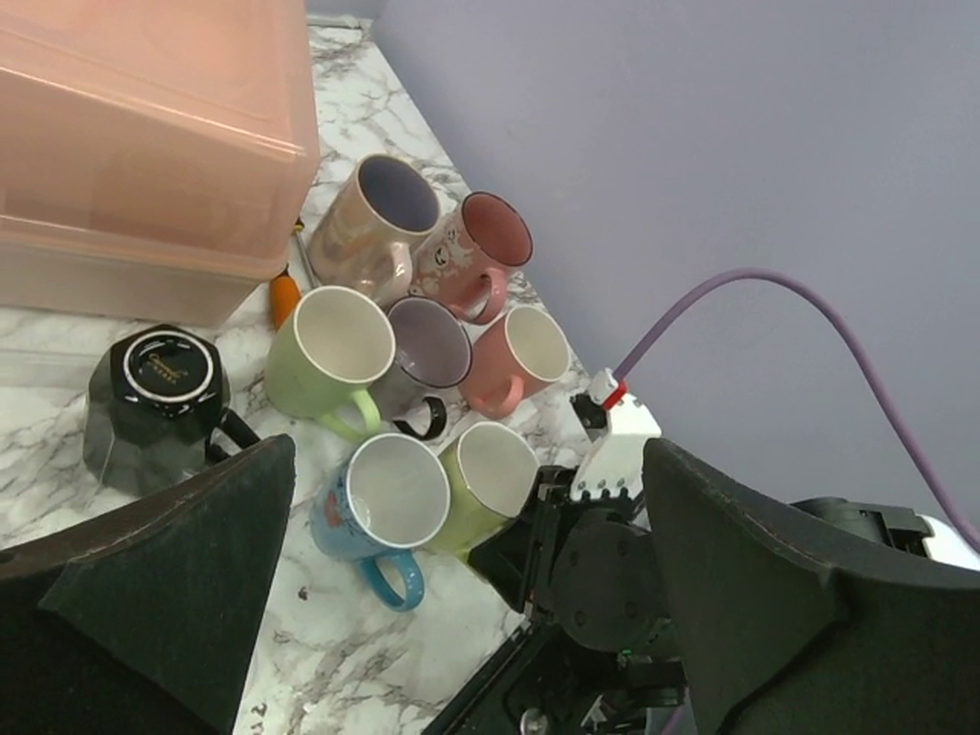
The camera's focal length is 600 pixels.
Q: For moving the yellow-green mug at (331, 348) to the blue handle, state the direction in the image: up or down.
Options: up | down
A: down
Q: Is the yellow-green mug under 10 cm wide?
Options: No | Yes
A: Yes
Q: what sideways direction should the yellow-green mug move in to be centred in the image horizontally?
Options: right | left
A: right
